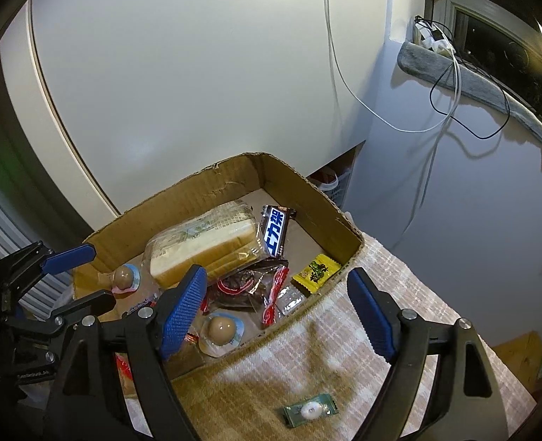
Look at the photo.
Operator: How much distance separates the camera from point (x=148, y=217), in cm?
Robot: 21.6 cm
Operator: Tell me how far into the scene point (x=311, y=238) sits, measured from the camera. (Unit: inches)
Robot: 9.3 in
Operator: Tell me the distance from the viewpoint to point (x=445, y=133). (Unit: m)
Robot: 0.359 m
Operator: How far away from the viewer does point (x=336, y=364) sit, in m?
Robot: 0.157 m
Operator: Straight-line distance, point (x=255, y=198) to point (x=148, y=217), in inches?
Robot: 5.3 in
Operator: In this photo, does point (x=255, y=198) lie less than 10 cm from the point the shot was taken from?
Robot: no
